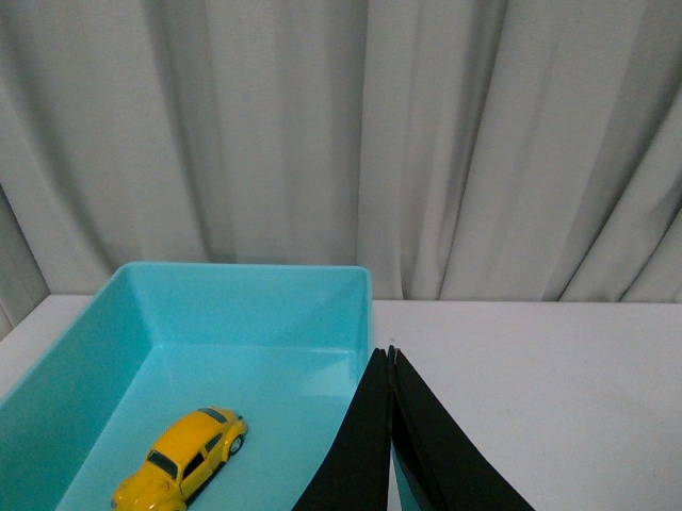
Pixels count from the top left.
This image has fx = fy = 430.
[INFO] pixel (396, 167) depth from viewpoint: 40.9 cm
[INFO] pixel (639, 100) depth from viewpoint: 39.5 cm
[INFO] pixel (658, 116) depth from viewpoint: 40.2 cm
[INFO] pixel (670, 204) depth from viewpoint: 45.6 cm
